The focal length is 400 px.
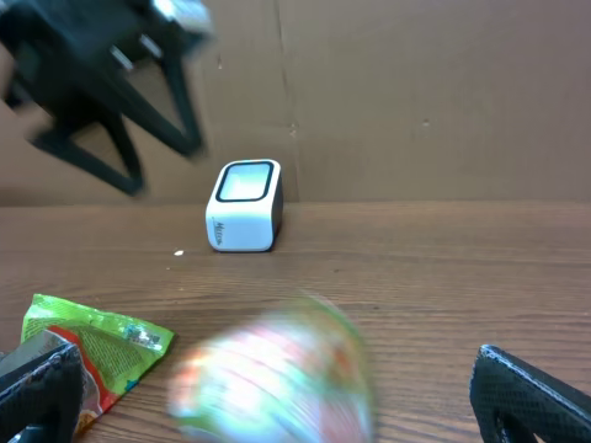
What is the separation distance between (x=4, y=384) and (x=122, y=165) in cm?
22.7

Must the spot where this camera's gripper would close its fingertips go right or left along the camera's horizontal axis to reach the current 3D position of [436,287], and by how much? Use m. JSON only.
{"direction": "right", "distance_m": 0.149}

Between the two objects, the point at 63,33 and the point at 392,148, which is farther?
the point at 392,148

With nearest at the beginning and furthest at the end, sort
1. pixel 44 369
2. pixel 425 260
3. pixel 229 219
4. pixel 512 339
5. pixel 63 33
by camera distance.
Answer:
pixel 44 369, pixel 63 33, pixel 512 339, pixel 425 260, pixel 229 219

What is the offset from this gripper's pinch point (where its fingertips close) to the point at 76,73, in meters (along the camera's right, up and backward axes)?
(-0.101, 0.106, -0.093)

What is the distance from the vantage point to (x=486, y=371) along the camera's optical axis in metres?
0.090

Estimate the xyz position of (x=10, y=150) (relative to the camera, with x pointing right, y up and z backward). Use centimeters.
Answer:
(-56.9, 14.1, -76.4)

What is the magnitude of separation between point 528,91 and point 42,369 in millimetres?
593

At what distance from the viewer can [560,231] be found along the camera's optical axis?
0.489 metres

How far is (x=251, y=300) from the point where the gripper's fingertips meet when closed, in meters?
0.341

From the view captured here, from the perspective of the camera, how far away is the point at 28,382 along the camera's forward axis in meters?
0.073

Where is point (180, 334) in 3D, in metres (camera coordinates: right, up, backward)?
(-0.114, -0.112, -0.390)

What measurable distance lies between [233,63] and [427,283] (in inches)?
16.18

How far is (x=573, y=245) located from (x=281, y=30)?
1.479 ft

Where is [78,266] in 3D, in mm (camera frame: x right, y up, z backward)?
(-303, -63, -540)

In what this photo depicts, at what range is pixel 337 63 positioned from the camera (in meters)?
0.554

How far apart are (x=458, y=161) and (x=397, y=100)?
0.124 m

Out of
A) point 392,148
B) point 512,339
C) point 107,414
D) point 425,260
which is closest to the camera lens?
point 107,414

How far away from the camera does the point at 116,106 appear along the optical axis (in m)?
0.198

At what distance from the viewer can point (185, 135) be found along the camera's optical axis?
0.704 ft

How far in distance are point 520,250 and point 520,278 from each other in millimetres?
59

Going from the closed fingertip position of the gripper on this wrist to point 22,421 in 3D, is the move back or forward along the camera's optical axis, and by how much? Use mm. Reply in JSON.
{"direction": "back", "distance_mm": 23}

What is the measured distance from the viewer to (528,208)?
54.9 cm

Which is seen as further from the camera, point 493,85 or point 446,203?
point 446,203

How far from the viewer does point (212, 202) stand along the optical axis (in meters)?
0.526

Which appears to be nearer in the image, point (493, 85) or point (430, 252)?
point (430, 252)

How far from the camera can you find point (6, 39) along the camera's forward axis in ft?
0.671
